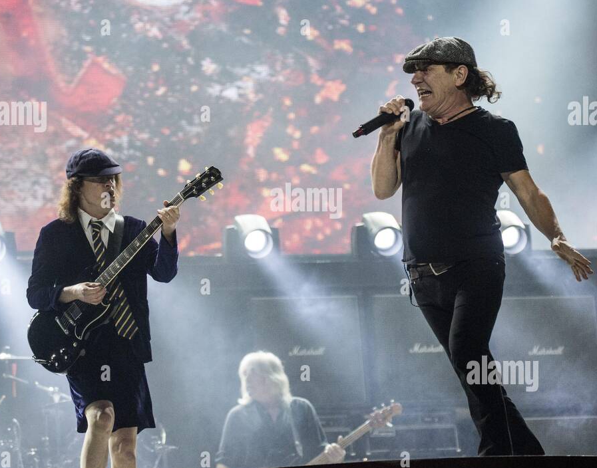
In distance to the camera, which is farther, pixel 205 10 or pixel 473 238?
pixel 205 10

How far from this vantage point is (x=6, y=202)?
29.4 ft

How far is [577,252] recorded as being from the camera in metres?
2.43

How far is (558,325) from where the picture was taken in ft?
19.2

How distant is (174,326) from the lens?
19.1 ft

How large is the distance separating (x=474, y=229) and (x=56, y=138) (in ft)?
23.6

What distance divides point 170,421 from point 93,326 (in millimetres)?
2982

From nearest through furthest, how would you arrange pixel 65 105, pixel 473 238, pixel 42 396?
pixel 473 238 < pixel 42 396 < pixel 65 105

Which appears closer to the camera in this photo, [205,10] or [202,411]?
[202,411]

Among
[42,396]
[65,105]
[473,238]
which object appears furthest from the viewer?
[65,105]

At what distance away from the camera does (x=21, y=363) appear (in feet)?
17.7

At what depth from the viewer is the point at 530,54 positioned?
927cm

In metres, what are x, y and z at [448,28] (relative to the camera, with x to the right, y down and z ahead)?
(1.59, -2.18, 9.24)

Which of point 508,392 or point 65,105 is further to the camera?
point 65,105

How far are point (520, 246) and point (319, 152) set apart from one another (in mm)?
3772

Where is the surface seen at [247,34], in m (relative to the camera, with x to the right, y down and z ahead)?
(-0.54, -2.10, 9.22)

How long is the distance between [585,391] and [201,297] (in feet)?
8.58

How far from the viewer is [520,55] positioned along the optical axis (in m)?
9.26

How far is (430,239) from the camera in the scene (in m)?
2.63

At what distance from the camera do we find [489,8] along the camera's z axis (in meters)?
9.13

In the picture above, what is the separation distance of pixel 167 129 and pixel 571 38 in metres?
4.36

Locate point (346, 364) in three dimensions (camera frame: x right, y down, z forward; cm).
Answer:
(32, 86, 576)

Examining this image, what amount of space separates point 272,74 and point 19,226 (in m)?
3.04
